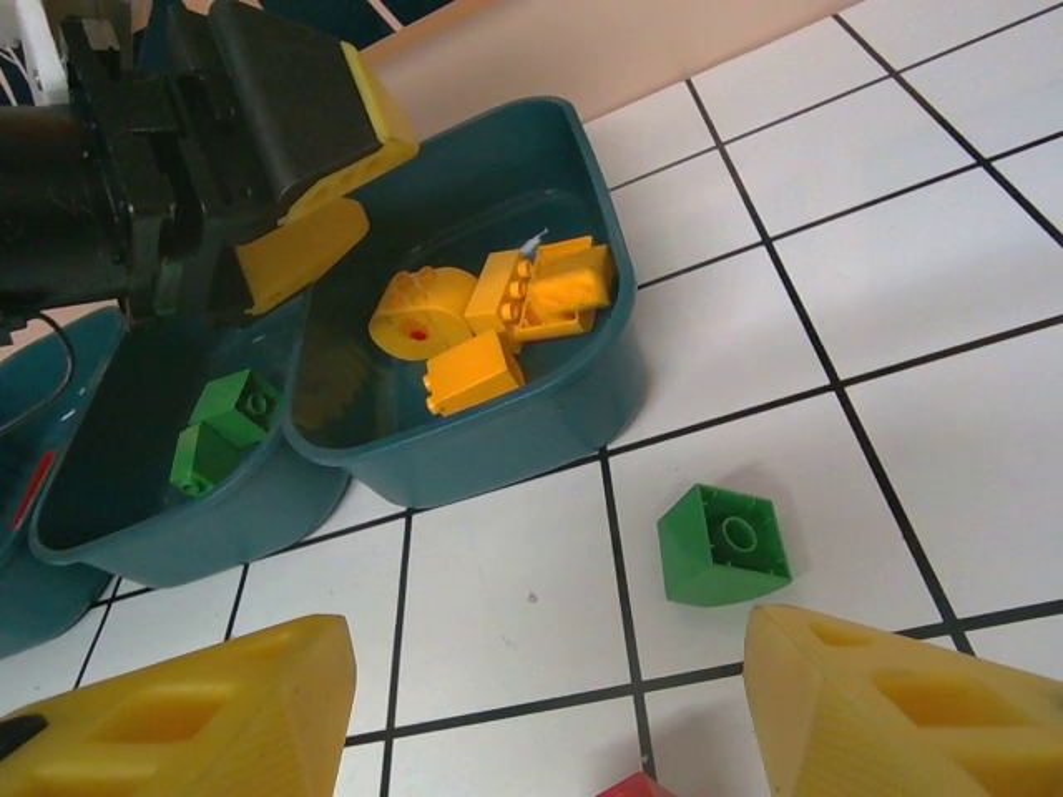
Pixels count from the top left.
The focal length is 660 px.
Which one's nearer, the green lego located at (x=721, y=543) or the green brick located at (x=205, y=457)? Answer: the green lego
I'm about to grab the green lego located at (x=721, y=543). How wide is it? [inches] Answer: 1.6 inches, roughly.
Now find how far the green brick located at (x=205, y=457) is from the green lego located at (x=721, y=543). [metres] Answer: Close to 0.293 metres.
